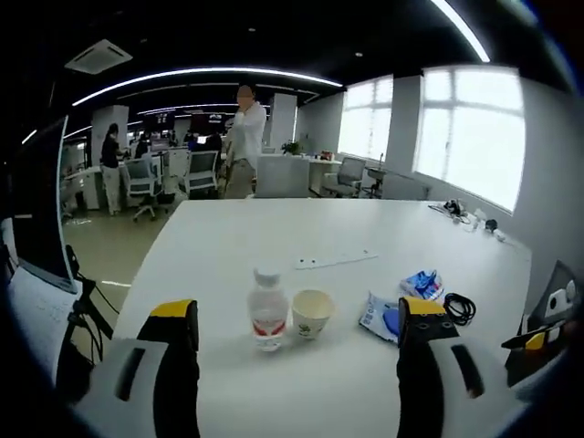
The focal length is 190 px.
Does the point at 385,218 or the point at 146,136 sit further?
the point at 146,136

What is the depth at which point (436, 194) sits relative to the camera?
218.8 cm

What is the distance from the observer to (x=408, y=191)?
1614mm

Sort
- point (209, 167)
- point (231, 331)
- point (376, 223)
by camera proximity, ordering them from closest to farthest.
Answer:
point (231, 331) < point (376, 223) < point (209, 167)

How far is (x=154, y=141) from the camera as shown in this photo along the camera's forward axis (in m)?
2.489

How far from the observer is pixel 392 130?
283.7 cm

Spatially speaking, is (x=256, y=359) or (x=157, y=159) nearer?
(x=256, y=359)

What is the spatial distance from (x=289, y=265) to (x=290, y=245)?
0.109m

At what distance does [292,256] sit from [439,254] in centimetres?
60.6

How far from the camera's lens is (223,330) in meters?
0.300

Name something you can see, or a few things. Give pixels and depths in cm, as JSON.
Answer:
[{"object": "bottle", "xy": [267, 310], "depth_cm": 23.0}, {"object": "white worktop", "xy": [274, 246], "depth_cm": 60.9}]

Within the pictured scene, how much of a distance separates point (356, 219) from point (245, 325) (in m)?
0.714

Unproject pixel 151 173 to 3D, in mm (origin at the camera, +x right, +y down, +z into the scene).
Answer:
(-2112, -624, 2148)

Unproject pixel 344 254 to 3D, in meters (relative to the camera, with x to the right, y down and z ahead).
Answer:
(0.151, 0.120, 0.604)

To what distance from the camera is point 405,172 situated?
2.705m

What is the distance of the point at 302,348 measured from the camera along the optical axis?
0.289 meters

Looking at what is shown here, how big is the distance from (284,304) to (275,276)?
0.055 meters

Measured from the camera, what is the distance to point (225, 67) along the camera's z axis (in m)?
2.958
